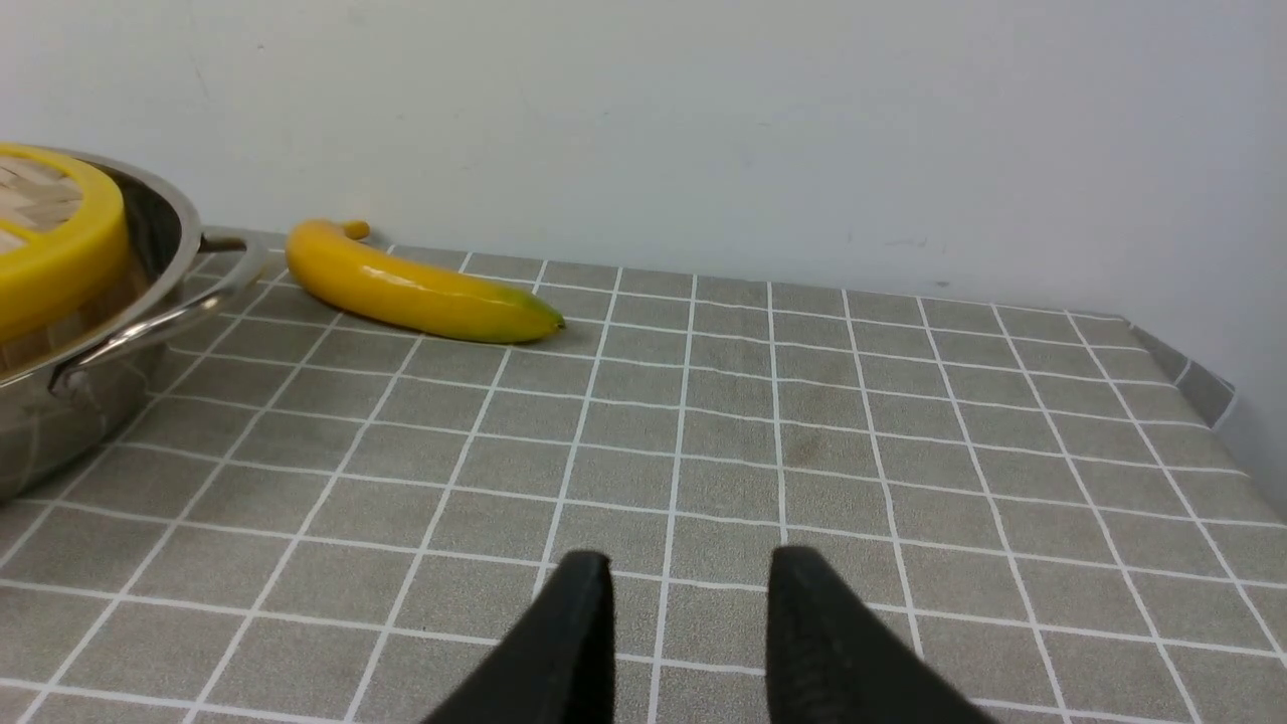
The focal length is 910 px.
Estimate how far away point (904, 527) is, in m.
0.394
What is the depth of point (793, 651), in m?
0.099
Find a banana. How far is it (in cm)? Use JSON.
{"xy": [413, 295], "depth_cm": 49.1}
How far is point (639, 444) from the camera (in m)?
0.432
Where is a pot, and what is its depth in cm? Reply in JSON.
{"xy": [68, 398], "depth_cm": 35.1}
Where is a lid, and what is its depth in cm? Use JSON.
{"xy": [64, 232], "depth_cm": 36.1}
